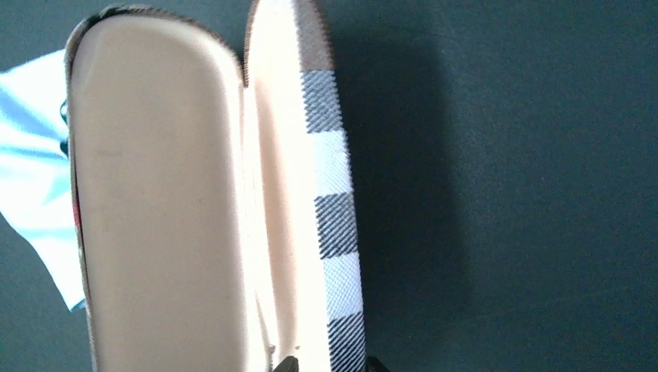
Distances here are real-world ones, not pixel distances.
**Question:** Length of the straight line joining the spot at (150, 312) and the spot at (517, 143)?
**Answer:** 14.8 cm

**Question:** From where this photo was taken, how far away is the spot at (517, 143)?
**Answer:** 12.2 cm

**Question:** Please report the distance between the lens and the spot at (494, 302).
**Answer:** 12.7 cm

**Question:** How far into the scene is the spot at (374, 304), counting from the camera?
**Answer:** 13.9 cm

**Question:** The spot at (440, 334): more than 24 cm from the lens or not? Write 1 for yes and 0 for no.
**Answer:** 0

